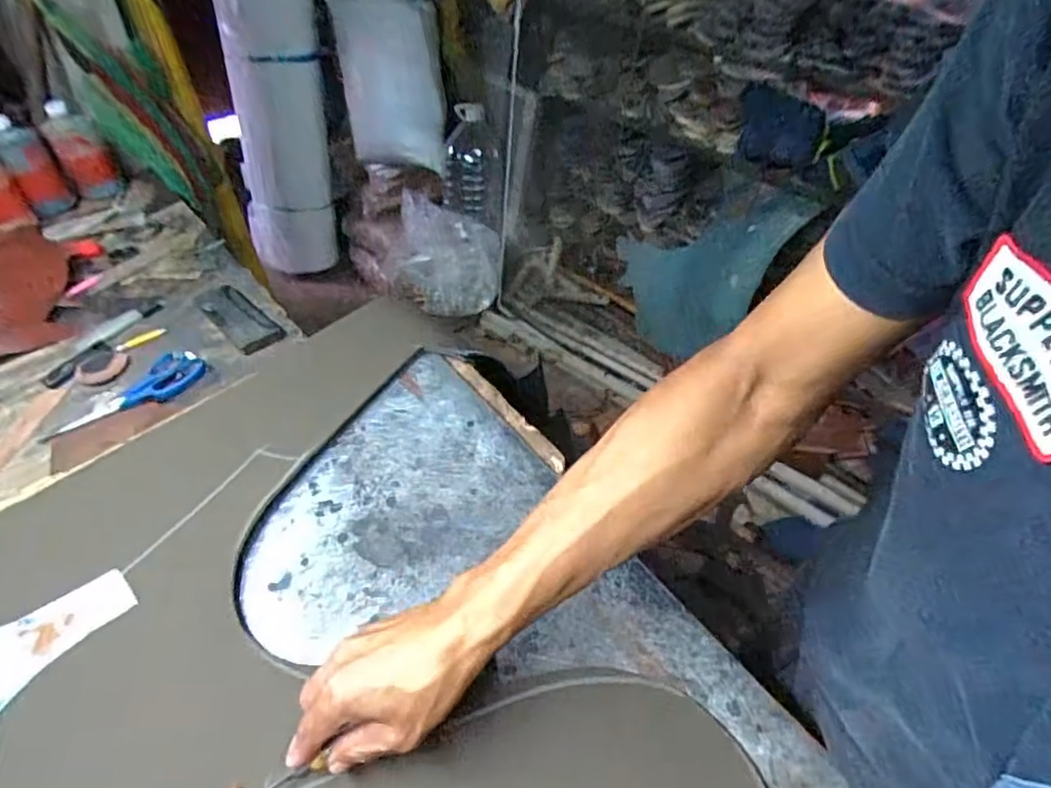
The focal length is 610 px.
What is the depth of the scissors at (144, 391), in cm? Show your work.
Edges: (51, 438), (182, 351)
Actual size parallel to the image plane: about 17.9 cm
Size in pixels = sqrt((182 - 51)^2 + (438 - 351)^2) = 157 px
Depth = focal length * actual size / size in pixels = 610 * 17.9 / 157 = 69.5 cm
